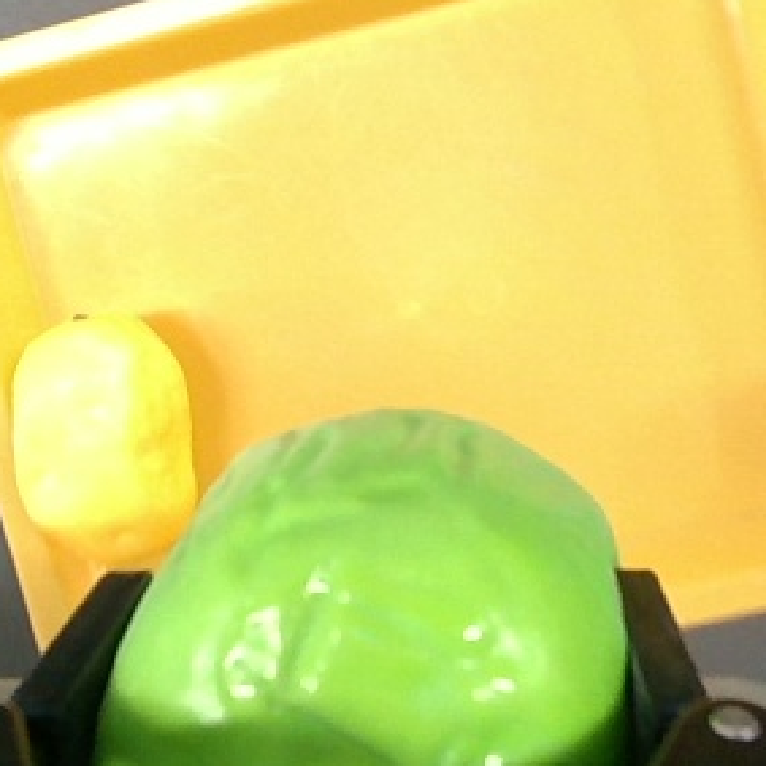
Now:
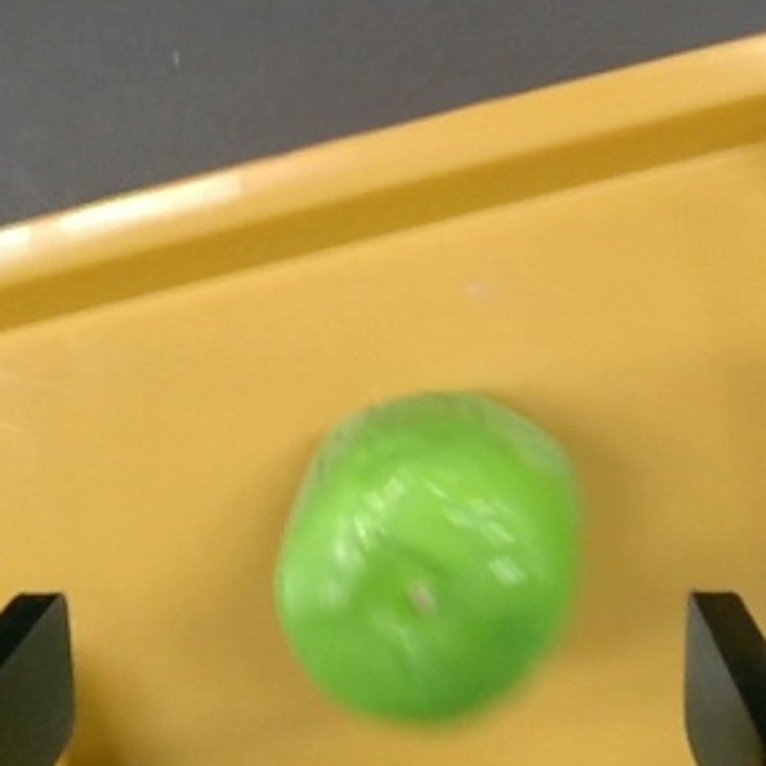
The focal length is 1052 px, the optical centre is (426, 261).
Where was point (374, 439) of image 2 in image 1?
moved
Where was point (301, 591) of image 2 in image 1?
moved
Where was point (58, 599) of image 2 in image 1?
on the gripper
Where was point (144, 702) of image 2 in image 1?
[236, 346]
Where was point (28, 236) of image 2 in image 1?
[156, 8]
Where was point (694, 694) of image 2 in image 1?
on the gripper
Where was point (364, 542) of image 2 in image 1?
moved
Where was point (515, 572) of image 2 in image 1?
moved
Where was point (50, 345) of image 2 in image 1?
[167, 94]
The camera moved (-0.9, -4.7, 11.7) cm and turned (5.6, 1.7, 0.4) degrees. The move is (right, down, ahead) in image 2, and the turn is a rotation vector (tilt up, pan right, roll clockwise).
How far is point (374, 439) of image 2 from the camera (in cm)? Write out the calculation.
In image 1: it moved, so can't triangulate
Depth ≈ 22.8 cm
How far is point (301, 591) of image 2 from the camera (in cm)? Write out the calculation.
In image 1: it moved, so can't triangulate
Depth ≈ 21.3 cm
